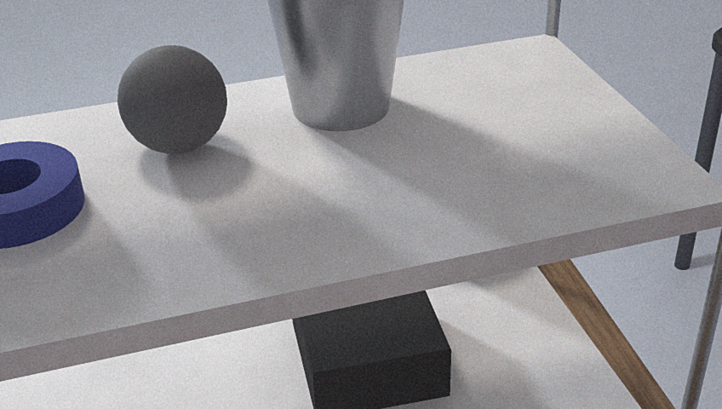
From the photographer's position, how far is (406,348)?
59.4 centimetres

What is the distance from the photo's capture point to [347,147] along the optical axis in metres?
0.516

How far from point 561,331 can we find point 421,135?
21.5 centimetres

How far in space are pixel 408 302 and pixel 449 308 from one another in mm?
65

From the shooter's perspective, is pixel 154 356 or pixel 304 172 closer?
pixel 304 172

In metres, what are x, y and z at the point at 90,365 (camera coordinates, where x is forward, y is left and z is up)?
(0.649, 0.182, -0.109)

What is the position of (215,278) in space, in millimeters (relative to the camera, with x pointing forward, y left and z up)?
(427, 64, -33)

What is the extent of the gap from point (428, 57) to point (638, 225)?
0.200 metres

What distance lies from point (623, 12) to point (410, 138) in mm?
2397

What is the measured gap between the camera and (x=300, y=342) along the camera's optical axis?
630mm

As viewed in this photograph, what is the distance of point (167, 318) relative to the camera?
40.6 cm

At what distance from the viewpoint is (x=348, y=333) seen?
608 mm

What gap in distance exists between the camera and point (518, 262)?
1.465 feet

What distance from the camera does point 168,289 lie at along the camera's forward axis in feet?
1.382

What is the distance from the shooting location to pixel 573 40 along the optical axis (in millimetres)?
2605

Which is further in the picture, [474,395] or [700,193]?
[474,395]

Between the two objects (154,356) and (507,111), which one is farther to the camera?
(154,356)

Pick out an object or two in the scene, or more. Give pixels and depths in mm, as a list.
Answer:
- ball (172, 99): 478 mm
